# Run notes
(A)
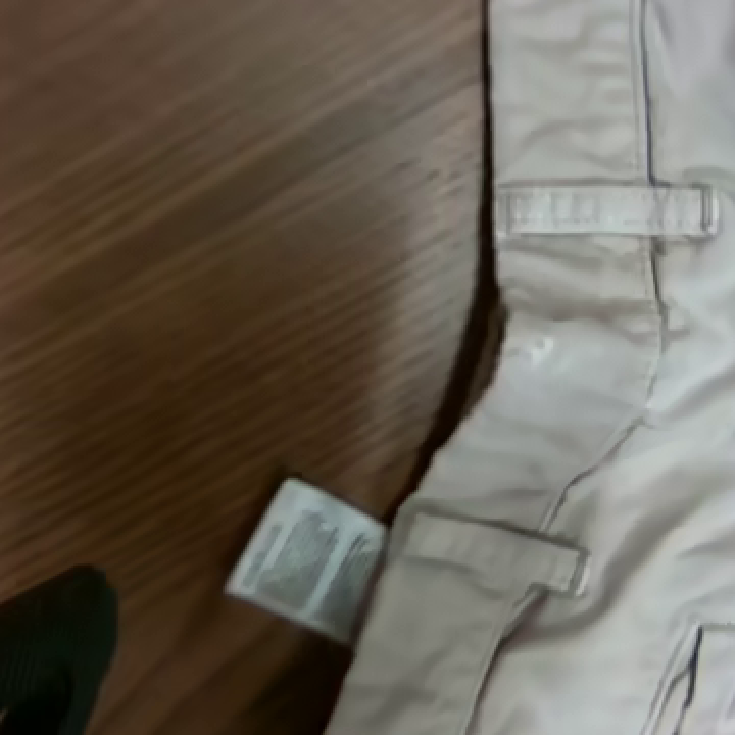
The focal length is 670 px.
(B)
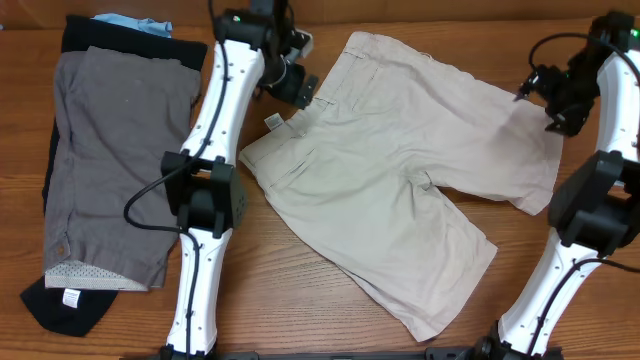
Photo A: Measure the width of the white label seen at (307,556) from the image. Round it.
roughly 0.04 m
